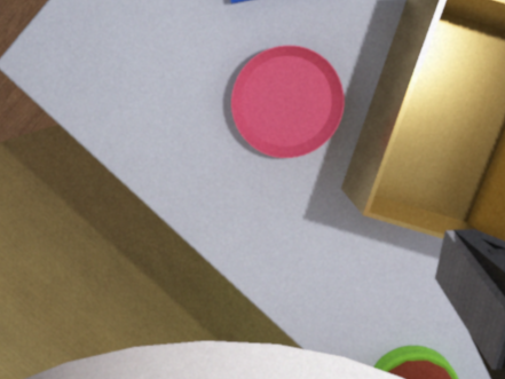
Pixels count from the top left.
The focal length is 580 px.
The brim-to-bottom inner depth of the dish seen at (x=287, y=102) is 1.4 cm.
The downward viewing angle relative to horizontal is 78°.
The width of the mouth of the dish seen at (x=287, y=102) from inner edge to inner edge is 10.2 cm.
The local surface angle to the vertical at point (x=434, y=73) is 90°.
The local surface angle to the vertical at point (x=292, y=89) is 90°.
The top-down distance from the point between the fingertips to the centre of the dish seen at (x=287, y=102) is 5.1 cm.
